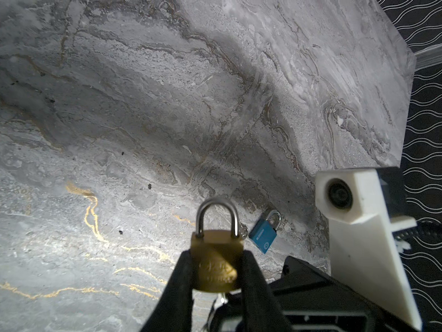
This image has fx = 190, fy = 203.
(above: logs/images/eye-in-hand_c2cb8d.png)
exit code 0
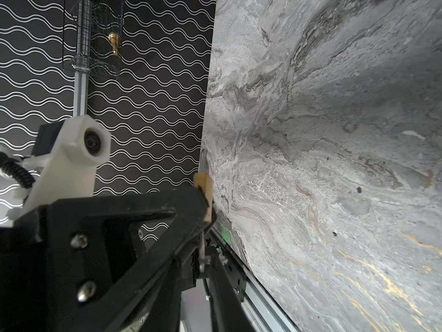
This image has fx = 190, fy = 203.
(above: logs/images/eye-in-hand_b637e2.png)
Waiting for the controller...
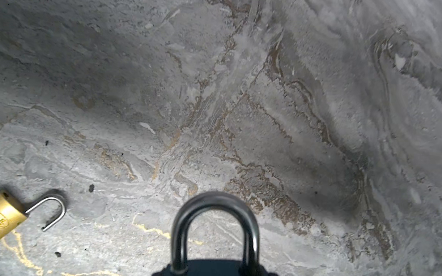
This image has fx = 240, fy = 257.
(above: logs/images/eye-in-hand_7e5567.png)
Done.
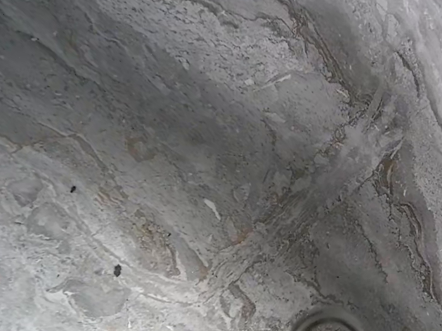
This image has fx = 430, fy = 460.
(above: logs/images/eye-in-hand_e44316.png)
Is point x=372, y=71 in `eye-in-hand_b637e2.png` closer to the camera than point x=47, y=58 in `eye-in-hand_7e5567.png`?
no
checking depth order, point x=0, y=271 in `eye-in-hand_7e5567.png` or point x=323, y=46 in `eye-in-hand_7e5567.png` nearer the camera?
point x=0, y=271 in `eye-in-hand_7e5567.png`
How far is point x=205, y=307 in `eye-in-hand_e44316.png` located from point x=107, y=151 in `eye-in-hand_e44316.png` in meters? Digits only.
0.099
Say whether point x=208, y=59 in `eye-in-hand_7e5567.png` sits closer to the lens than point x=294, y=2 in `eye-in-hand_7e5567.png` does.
yes
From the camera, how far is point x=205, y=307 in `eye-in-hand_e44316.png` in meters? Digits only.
0.263
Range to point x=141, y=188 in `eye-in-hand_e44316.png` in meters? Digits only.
0.257
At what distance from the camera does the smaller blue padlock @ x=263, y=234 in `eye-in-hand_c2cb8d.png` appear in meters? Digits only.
0.285
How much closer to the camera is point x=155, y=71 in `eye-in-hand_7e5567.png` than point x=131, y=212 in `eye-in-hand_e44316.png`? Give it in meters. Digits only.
0.047
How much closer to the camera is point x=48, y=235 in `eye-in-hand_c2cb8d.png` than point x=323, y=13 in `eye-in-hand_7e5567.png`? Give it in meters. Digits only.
0.097
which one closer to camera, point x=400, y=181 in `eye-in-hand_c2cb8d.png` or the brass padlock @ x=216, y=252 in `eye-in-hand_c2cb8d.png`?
brass padlock @ x=216, y=252 in `eye-in-hand_c2cb8d.png`
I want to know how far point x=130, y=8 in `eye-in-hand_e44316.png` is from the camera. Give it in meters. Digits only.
0.263
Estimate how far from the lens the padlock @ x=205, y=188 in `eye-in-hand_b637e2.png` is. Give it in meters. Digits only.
0.099
